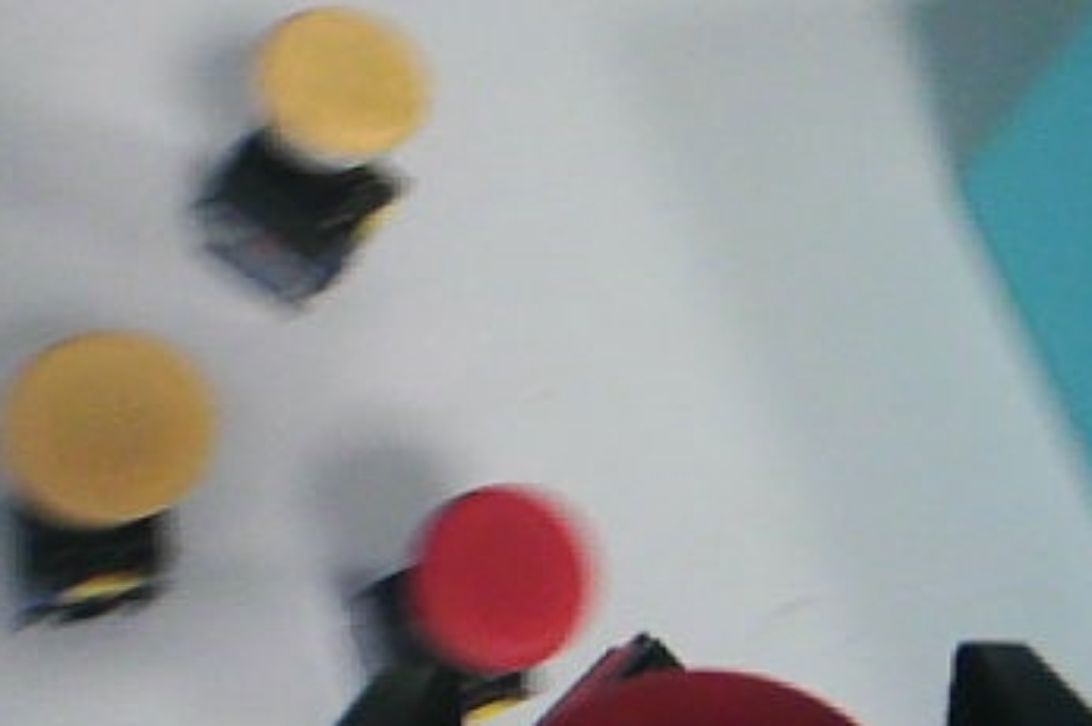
### If the image were flipped so that up becomes down, which side of the red-capped button at pixel (497, 588) would the yellow-capped button at pixel (108, 415) be on, right or left?
left

### Calling sorted(objects, key=lambda o: o.y) on pixel coordinates with y pointing down, which is last, the yellow-capped button at pixel (108, 415) or the red-capped button at pixel (497, 588)?
the red-capped button

### Pick the item nearer the photo's left edge: the yellow-capped button at pixel (108, 415) or the red-capped button at pixel (497, 588)?
the yellow-capped button

